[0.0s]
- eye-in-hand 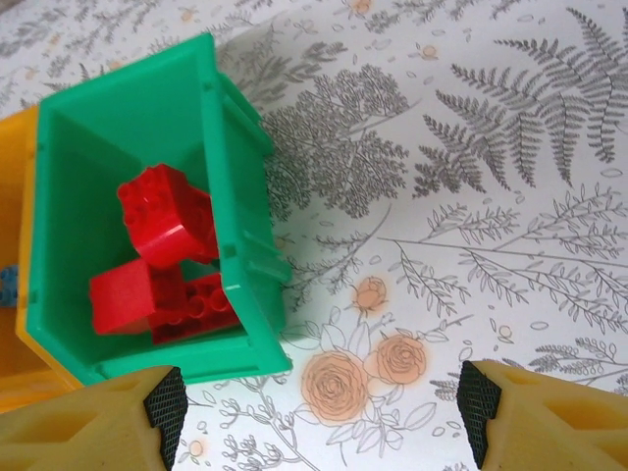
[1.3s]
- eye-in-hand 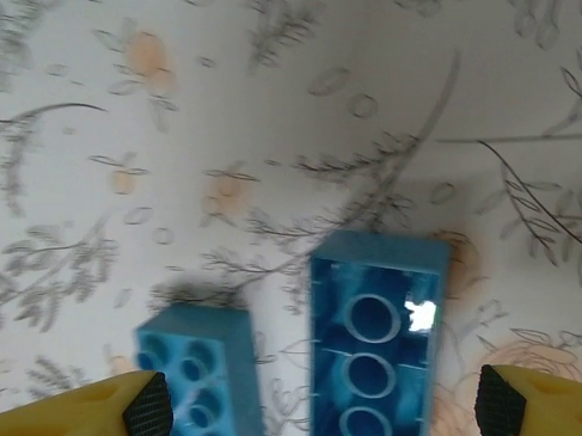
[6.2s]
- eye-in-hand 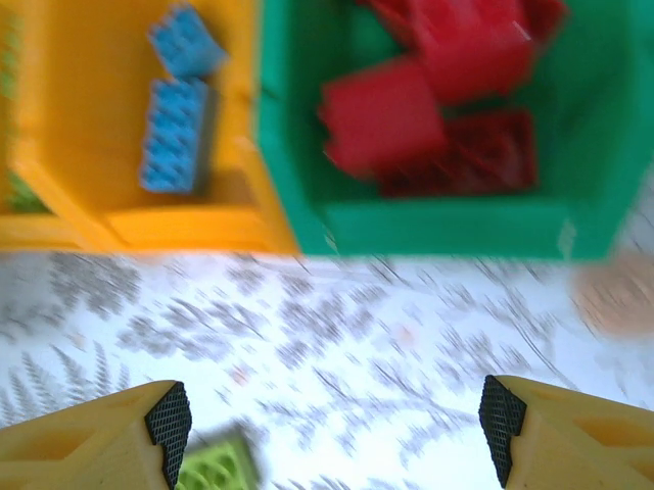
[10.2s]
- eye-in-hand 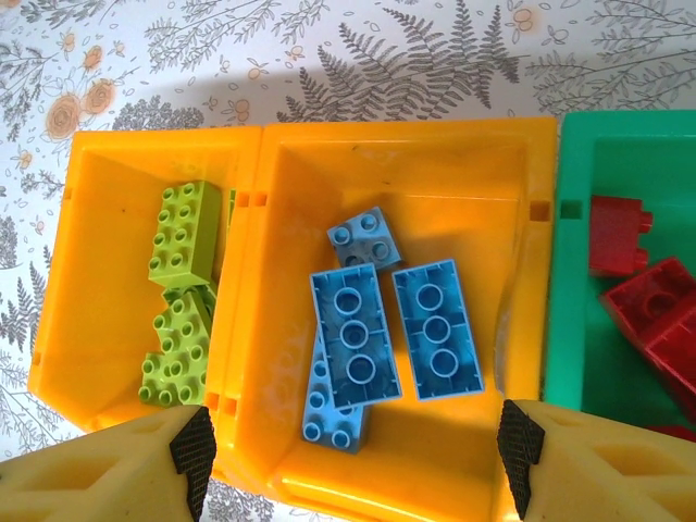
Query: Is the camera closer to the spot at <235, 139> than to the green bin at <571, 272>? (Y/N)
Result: N
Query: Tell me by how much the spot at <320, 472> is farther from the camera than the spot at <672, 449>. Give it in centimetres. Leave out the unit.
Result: 13.4
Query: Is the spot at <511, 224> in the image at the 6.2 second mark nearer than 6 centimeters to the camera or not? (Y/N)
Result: N
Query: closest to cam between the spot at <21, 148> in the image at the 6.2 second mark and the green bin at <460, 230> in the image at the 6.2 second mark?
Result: green bin at <460, 230> in the image at the 6.2 second mark
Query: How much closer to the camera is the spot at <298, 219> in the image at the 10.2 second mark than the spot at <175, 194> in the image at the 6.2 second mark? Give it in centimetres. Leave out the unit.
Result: 3.5
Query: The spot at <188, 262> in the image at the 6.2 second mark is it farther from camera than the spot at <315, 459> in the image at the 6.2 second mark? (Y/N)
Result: Y
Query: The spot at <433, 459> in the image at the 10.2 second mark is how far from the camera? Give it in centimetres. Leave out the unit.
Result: 21.8
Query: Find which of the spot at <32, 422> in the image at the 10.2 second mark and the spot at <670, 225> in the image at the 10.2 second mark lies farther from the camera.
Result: spot at <32, 422> in the image at the 10.2 second mark
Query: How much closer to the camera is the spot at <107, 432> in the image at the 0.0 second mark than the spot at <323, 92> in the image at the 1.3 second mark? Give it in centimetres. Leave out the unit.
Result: 6.1
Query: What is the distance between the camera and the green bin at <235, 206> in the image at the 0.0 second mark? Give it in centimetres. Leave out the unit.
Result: 18.0
